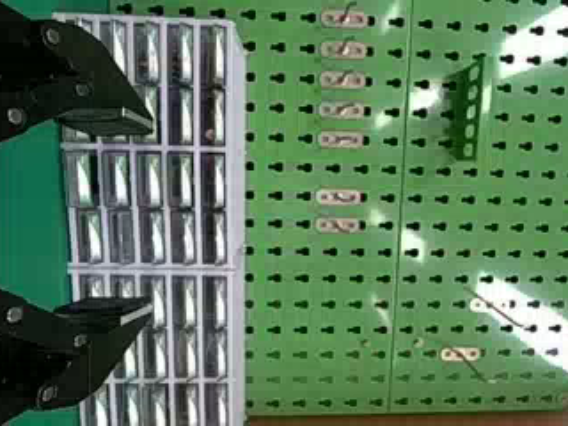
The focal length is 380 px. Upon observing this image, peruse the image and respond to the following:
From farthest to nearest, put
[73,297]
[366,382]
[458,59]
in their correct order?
[366,382] > [458,59] > [73,297]

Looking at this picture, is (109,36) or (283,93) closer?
(109,36)

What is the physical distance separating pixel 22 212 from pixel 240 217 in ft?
1.054

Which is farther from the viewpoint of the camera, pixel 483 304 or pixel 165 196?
pixel 483 304

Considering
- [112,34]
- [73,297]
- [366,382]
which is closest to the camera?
[112,34]

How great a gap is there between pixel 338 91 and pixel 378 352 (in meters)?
0.546

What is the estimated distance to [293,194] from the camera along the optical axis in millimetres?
758

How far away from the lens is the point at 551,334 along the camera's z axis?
2.574ft

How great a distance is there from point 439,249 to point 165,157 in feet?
1.821

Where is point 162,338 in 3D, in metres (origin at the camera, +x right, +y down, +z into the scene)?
(-0.185, 0.192, 0.601)

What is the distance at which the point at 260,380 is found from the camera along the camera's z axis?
2.657 feet

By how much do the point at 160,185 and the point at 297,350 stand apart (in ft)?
1.471

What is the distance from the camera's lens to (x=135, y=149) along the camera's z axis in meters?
0.574

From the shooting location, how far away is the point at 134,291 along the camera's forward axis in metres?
0.595

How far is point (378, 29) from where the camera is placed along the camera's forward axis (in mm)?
726

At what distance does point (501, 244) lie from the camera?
0.761m

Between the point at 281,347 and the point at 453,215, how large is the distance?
448 mm

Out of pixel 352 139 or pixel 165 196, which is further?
pixel 352 139

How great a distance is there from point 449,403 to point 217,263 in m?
0.619

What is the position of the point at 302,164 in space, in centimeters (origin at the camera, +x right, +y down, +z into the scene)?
(3.7, -9.5, 74.9)

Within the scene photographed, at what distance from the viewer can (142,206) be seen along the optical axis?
58.5 cm

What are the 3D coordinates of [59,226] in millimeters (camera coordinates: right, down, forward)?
(-314, 19, 563)

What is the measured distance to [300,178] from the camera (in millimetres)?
754
